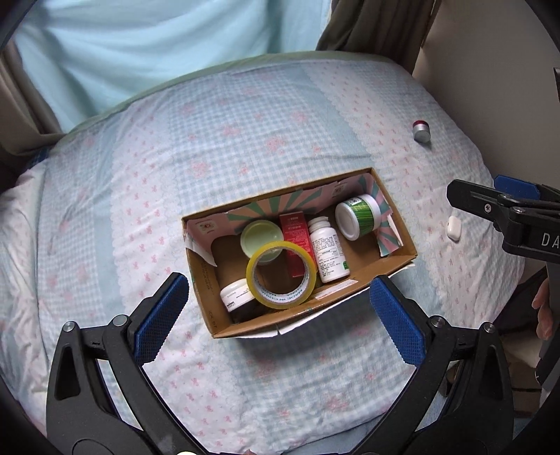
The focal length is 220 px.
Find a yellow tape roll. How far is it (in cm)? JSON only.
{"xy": [300, 294], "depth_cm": 27.8}
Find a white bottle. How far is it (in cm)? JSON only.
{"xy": [329, 254], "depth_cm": 32.5}
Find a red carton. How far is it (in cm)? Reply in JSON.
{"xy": [294, 225], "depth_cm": 34.8}
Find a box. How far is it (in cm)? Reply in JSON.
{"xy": [364, 259], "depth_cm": 36.5}
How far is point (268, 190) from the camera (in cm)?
40.9
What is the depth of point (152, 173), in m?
0.412
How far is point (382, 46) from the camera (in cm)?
66.8
